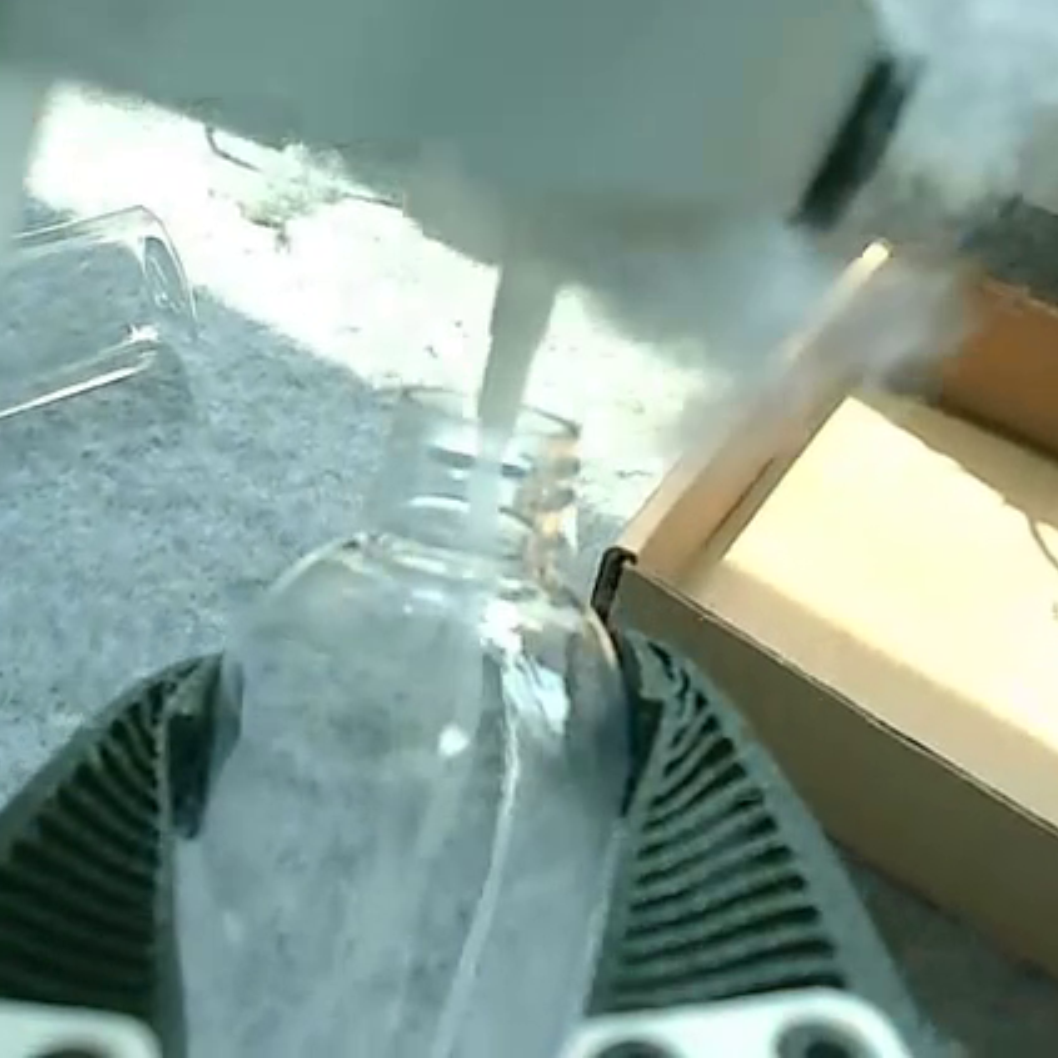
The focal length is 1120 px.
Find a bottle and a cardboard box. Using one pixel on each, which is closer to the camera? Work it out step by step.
Bottle: pixel (398, 859), depth ≈ 10.9 cm
Cardboard box: pixel (914, 584), depth ≈ 27.4 cm
Depths: 10.9 < 27.4
Closer to the camera: bottle
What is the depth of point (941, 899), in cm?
21.2
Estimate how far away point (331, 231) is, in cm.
36.8
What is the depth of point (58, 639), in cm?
24.6
